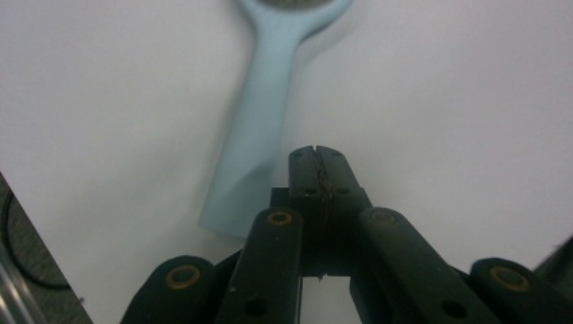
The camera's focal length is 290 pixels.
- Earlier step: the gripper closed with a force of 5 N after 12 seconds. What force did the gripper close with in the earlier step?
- It closed with a force of 5 N.
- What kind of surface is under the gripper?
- A plain white surface
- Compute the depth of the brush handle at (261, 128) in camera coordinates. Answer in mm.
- About 143 mm
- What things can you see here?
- A black gripper, a light blue handled object, a white surface, and part of a dark cable and something shiny and metallic at the lower left.
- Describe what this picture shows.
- A closed black robot gripper is over a white surface, next to a light blue object with a long handle and a rounded end that is cut off by the top of the picture.
